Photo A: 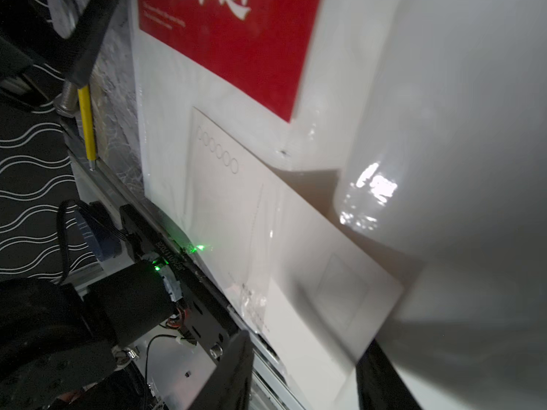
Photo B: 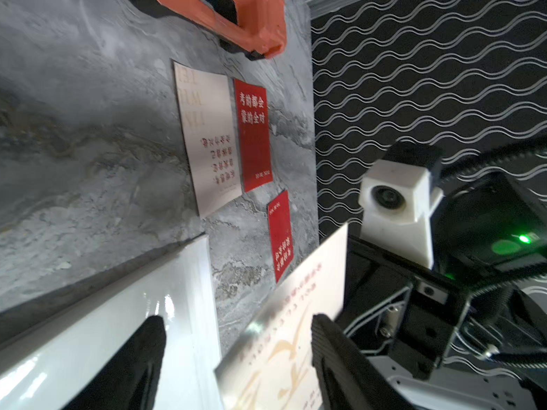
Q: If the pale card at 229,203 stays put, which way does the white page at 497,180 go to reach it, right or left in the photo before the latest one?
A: left
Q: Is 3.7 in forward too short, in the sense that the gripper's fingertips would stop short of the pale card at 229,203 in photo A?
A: no
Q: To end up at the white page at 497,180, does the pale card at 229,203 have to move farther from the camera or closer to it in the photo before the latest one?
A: closer
